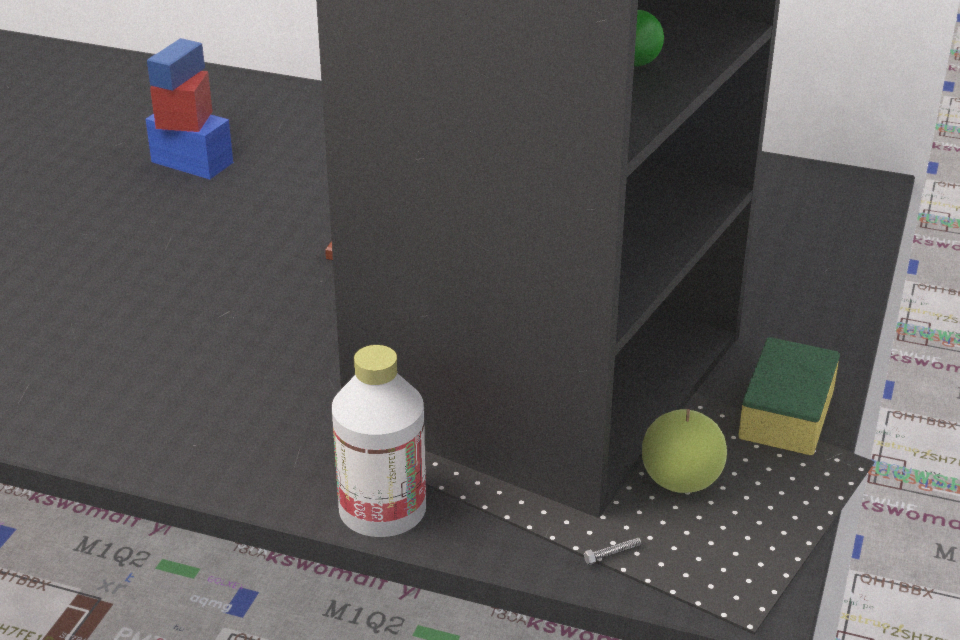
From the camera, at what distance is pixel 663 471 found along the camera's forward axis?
113.8 cm

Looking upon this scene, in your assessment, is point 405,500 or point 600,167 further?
point 405,500

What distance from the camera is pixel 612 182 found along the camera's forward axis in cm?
97.9

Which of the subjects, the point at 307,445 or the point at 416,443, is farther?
the point at 307,445

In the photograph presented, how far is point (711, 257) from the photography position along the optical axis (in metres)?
1.29

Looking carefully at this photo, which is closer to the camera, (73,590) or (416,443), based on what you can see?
(416,443)

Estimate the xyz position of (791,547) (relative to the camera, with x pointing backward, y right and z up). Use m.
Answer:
(-1.117, 0.228, -0.167)

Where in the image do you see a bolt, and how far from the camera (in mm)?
(610, 550), 1104 mm

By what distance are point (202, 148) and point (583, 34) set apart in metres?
0.70

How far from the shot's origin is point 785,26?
152.9 cm

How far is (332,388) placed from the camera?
1.28 meters

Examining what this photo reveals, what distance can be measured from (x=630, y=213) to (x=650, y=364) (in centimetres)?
14.6

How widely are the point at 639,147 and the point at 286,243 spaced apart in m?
0.55

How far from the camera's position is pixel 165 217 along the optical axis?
4.925 ft

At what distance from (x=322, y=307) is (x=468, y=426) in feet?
0.87

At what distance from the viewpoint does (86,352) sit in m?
1.32

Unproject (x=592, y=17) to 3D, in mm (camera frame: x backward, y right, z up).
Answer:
(-924, 68, 184)

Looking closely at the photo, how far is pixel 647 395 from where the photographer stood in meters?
1.25
